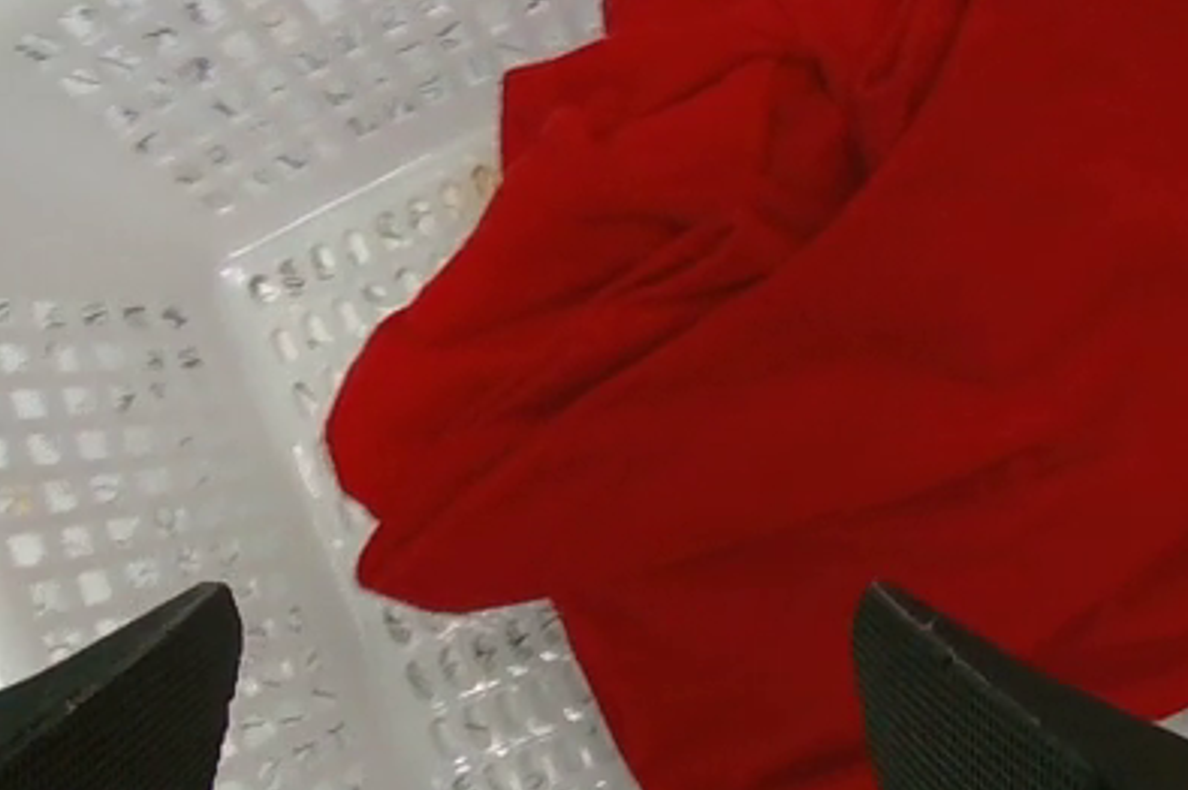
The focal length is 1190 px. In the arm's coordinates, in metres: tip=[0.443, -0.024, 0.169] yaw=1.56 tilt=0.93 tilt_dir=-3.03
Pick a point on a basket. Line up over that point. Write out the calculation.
Basket: pixel (40, 297)
Going straight down, the gripper lands at: (620, 574)
Offset right in the image ≈ -0.130 m
Offset up in the image ≈ 0.060 m
Image right, in the arm's axes = (cos(yaw), sin(yaw)) = (cos(1.56), sin(1.56)) = (0.011, 1.000)
Image up, in the arm's axes = (-sin(yaw), cos(yaw)) = (-1.000, 0.011)
Move = offset right × image right + offset up × image up = -0.130 × (0.011, 1.000) + 0.060 × (-1.000, 0.011) = (-0.061, -0.129) m
Goal = tip + move = (0.443, -0.024) + (-0.061, -0.129) = (0.382, -0.153) m
Distance to move = √((-0.061)² + (-0.129)²) = 0.143 m
Lined up before moving (within 0.02 m)? 0.143 ≥ 0.02, so no
